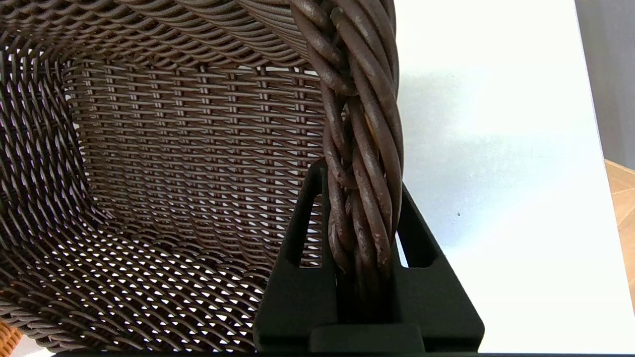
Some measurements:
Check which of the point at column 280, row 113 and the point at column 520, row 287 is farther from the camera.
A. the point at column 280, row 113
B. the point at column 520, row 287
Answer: B. the point at column 520, row 287
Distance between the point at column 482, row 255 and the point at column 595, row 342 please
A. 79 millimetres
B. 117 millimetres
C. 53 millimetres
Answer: B. 117 millimetres
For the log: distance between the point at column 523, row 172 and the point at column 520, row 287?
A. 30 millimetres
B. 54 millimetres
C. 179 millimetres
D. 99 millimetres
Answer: D. 99 millimetres
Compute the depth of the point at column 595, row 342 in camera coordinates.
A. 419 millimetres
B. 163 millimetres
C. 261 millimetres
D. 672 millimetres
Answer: C. 261 millimetres
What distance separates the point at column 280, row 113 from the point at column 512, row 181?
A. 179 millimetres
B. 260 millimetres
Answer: A. 179 millimetres
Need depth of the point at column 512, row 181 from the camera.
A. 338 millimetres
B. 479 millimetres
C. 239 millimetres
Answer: C. 239 millimetres
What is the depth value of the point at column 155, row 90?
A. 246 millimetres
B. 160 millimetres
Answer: A. 246 millimetres
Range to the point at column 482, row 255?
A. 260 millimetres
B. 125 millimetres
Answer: A. 260 millimetres
